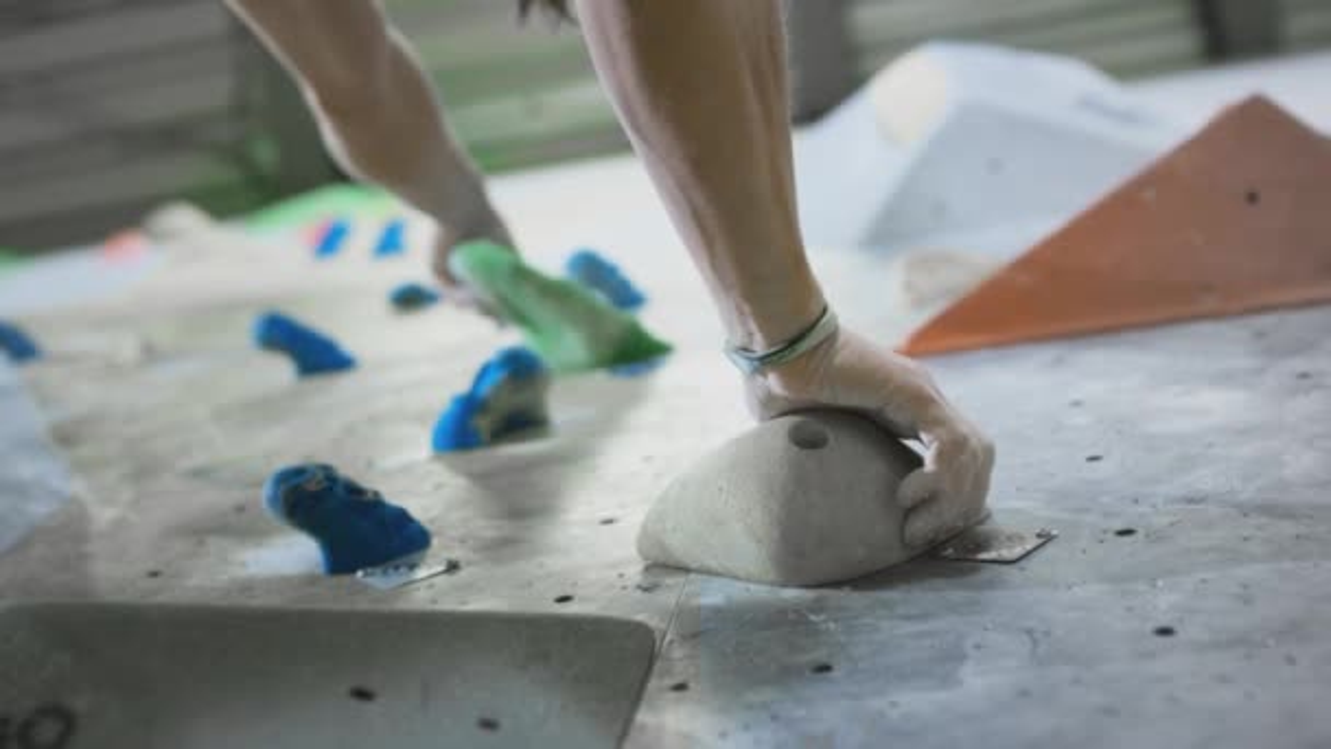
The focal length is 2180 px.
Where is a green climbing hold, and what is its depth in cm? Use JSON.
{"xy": [554, 312], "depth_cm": 191.2}
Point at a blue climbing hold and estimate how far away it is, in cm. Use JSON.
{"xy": [342, 517], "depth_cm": 142.5}
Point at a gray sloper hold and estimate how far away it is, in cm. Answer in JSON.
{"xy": [786, 504], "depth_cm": 127.3}
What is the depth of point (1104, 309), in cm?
176.3
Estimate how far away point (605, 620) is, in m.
1.254
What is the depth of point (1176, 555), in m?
1.219
